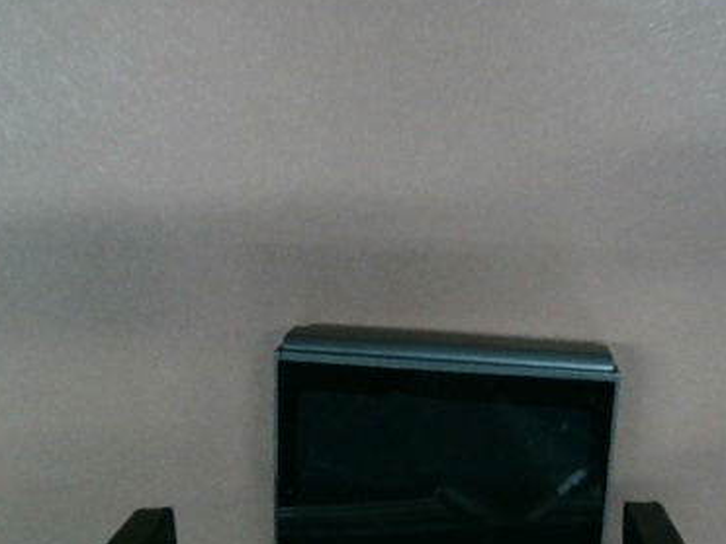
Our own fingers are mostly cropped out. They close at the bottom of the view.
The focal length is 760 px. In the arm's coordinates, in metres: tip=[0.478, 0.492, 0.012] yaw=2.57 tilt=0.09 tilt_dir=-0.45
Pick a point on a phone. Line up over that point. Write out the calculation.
Phone: pixel (447, 515)
Spot straight below the gripper: (400, 519)
Gap right in the picture: about 0.011 m
Gap up in the picture: about 0.001 m
Picture right, in the arm's axes = (cos(yaw), sin(yaw)) = (cos(2.57), sin(2.57)) = (-0.841, 0.541)
Picture up, in the arm's axes = (-sin(yaw), cos(yaw)) = (-0.541, -0.841)
Move = gap right * picture right + gap up * picture up = 0.011 * (-0.841, 0.541) + 0.001 * (-0.541, -0.841) = (-0.010, 0.005) m
Target = tip + move = (0.478, 0.492) + (-0.010, 0.005) = (0.468, 0.497) m
Distance to move = sqrt((-0.010)^2 + 0.005^2) = 0.011 m
Lined up to begin with (within 0.02 m)? 0.011 < 0.02, so yes
